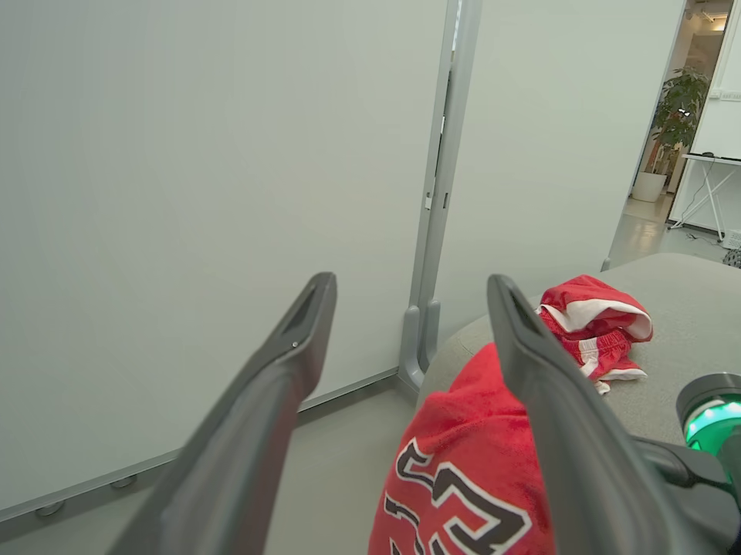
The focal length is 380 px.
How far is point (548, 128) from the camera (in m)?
0.945
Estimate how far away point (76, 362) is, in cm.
47.9
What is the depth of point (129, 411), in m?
0.543
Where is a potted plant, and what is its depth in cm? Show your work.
Position in the image: (687, 87)
Edge pixels: (652, 201), (691, 68)
Span in the image = √((691 - 652)² + (201 - 68)²) = 139 px
Physical span ≈ 129.8 cm
Distance = focal length × physical span / span in the image = 380 × 129.8 / 139 = 354.8 cm
